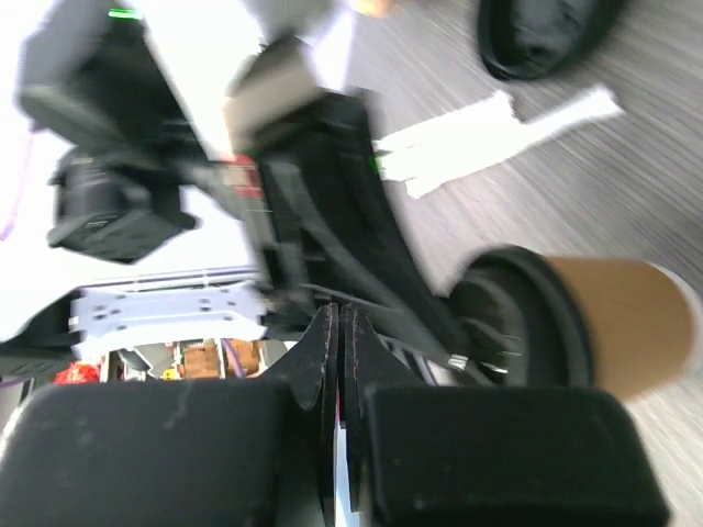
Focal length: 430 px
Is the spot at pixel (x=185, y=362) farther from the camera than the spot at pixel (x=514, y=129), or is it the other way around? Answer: The spot at pixel (x=185, y=362)
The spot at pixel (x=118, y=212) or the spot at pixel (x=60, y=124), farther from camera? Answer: The spot at pixel (x=118, y=212)
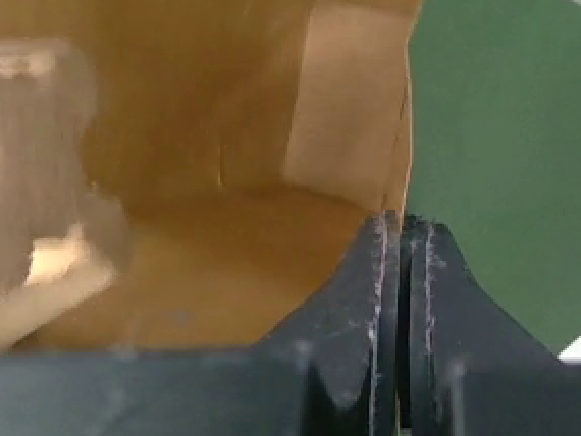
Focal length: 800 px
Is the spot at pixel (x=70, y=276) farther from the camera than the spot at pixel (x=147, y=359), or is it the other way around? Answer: The spot at pixel (x=70, y=276)
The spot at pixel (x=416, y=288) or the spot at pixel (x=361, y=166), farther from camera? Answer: The spot at pixel (x=361, y=166)
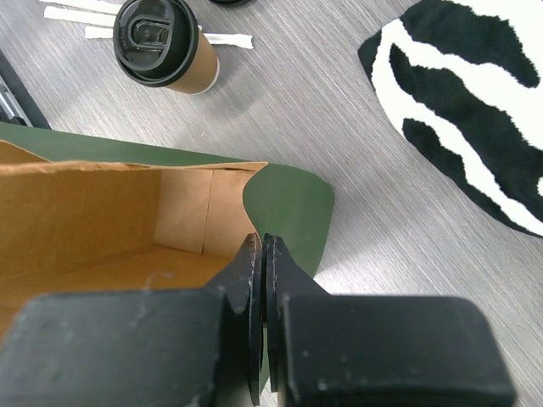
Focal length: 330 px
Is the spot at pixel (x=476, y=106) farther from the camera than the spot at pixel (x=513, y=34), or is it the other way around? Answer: The spot at pixel (x=476, y=106)
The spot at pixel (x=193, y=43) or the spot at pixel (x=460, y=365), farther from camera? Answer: The spot at pixel (x=193, y=43)
